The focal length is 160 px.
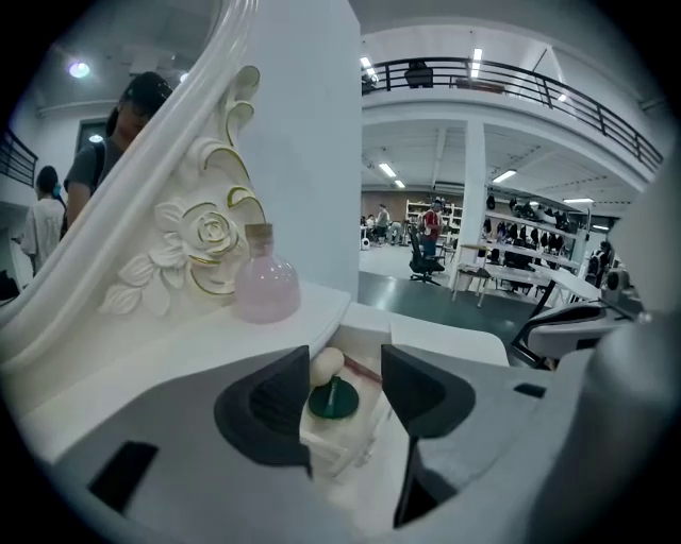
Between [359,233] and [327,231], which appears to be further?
[359,233]

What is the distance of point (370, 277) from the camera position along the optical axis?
101.23 inches

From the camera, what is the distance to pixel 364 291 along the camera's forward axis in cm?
214.2

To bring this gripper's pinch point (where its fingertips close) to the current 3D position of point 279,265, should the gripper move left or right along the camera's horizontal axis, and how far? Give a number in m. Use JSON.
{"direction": "left", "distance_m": 0.079}

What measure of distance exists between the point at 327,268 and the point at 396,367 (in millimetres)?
402

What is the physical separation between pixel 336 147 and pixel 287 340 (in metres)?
0.501

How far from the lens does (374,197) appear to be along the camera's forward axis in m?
4.479

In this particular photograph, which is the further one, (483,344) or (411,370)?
(483,344)

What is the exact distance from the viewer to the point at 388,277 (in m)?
2.571

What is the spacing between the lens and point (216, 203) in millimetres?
148

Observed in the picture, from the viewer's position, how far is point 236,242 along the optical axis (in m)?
0.166

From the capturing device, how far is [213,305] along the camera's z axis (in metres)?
0.165

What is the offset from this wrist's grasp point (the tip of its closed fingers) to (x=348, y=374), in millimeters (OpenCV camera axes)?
(0, 84, 77)

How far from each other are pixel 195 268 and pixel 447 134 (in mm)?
3806

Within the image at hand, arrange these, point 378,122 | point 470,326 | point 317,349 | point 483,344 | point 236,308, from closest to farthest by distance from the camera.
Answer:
point 317,349
point 236,308
point 483,344
point 470,326
point 378,122

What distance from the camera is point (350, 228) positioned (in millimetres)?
579

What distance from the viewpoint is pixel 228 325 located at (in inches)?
5.93

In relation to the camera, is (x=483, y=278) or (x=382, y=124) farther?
(x=382, y=124)

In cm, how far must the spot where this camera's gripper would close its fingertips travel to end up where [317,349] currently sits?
5.2

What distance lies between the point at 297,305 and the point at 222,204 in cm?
15.3

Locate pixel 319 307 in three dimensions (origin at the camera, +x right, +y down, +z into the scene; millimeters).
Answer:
(-29, 48, 199)

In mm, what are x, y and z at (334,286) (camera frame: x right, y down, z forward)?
(-25, 56, 526)

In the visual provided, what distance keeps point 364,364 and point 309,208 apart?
0.325m

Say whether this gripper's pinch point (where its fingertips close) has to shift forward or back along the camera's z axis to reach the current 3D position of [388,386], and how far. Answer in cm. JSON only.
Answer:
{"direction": "back", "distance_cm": 3.4}

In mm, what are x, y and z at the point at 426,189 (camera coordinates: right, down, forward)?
(2475, -2371, 4141)

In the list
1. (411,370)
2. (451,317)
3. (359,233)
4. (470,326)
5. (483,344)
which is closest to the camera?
(411,370)

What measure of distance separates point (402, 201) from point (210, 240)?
506.4 centimetres
